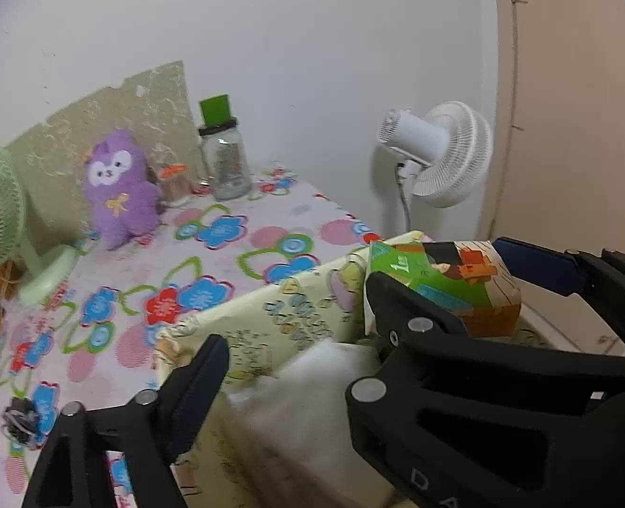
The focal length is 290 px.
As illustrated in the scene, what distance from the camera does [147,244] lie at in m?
0.43

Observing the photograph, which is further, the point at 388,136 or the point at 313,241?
the point at 388,136

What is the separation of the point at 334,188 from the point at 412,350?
0.74 m

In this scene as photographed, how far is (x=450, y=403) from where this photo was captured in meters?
0.05

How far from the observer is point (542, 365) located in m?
0.05

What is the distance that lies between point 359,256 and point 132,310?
294 mm

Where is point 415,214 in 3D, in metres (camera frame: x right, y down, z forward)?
(0.377, -0.146, 1.018)

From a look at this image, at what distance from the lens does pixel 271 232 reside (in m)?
0.41

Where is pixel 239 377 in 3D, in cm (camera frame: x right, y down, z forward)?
(-5.4, 8.9, 19.3)

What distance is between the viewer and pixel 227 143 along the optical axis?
17.80 inches

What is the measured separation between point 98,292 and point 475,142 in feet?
2.50

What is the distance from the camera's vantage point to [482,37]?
67.2cm

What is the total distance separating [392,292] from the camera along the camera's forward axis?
0.318 ft

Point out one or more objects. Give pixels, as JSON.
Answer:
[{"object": "white cloth", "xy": [313, 422]}]

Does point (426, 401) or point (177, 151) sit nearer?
point (426, 401)

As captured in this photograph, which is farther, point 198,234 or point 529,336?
point 198,234

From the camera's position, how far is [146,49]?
0.39 m

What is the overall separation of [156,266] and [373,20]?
739mm
